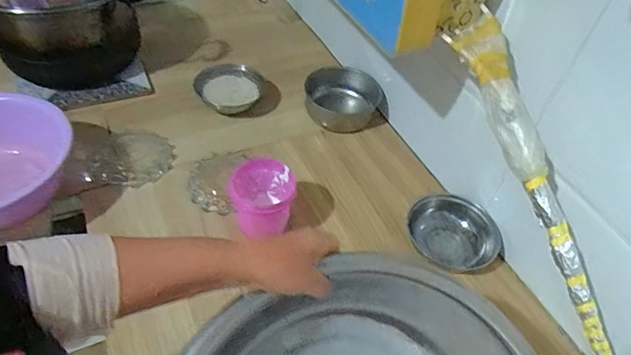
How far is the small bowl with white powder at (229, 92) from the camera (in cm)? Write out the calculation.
Opposite edges: (193, 87), (265, 87)
Physical size ≈ 14.7 cm
Apparent size = 265 − 193 = 72 px
Focal length ≈ 450 px
Depth = focal length × physical size / apparent size = 450 × 14.7 / 72 = 91.9 cm
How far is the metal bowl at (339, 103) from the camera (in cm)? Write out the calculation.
Opposite edges: (305, 98), (383, 98)
Physical size ≈ 15.9 cm
Apparent size = 383 − 305 = 78 px
Depth = focal length × physical size / apparent size = 450 × 15.9 / 78 = 91.7 cm
